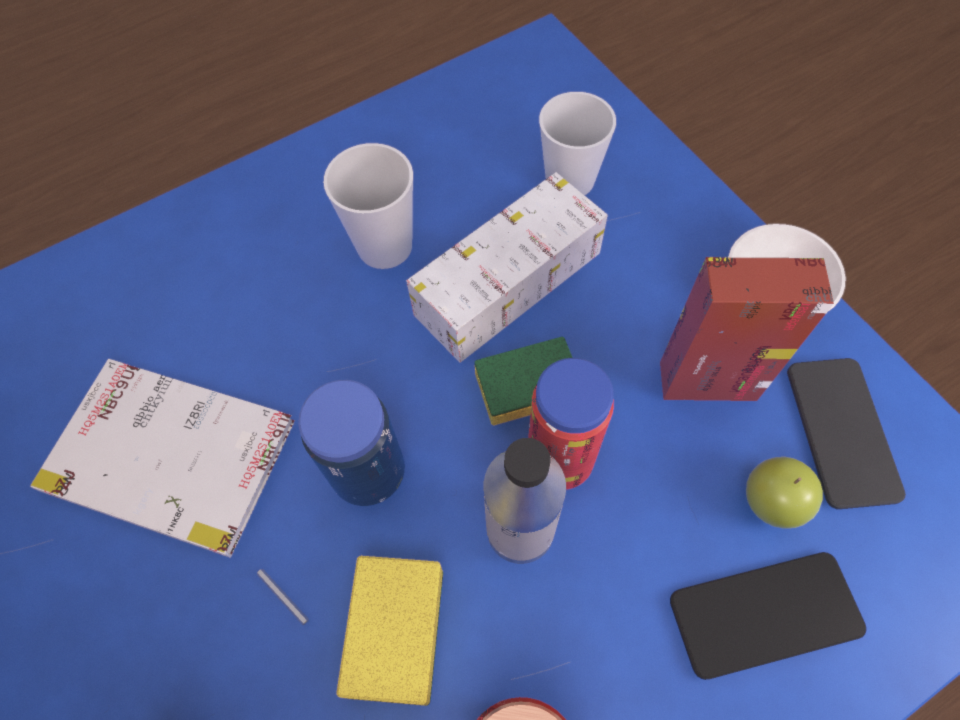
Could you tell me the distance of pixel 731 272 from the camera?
54.3cm

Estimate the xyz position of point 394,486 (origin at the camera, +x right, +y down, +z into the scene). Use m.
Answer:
(-0.075, 0.111, 0.643)

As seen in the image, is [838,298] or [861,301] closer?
[838,298]

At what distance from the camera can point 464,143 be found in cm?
84.3

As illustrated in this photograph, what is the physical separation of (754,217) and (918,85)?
54.88 inches

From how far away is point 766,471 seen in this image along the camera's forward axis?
24.03 inches

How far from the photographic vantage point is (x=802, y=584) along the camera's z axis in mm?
607

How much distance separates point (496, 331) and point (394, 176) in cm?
18.5

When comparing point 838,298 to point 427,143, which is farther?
point 427,143

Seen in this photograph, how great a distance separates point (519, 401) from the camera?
26.18 inches

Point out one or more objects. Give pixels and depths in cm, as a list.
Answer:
- bottle (523,501): 49.3 cm

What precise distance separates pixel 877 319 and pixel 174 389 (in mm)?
1390

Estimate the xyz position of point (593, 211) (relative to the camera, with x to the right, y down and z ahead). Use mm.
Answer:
(111, -145, 712)

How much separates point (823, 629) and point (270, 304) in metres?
0.588

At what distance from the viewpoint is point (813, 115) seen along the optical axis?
1.771 metres

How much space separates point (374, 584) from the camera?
0.588m

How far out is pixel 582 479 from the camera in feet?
2.099

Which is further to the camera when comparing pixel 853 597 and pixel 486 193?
pixel 486 193
